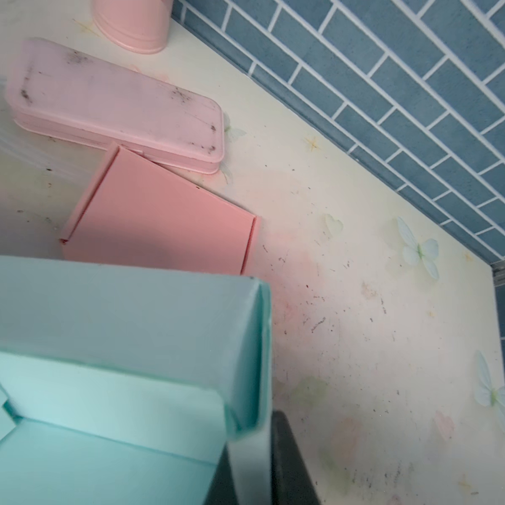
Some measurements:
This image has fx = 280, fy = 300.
<question>Which way should the camera pan to bring the pink pencil case seen at (77,99) to the centre of the view, left or right?</question>
<answer>left</answer>
<question>Suppose the photo fades out column by column, beginning on the right. Is the pink pencil case seen at (77,99) gone before the middle of the picture?</question>
<answer>no</answer>
<question>Hit the pink box seen at (144,218) sideways toward the farthest side edge of the frame. Which way is that, right or left?</question>
<answer>right</answer>
<question>Suppose a fan blew on the pink box seen at (144,218) from the side that faces away from the centre of the picture. Which way would it get pushed, left or right?</question>
<answer>right</answer>
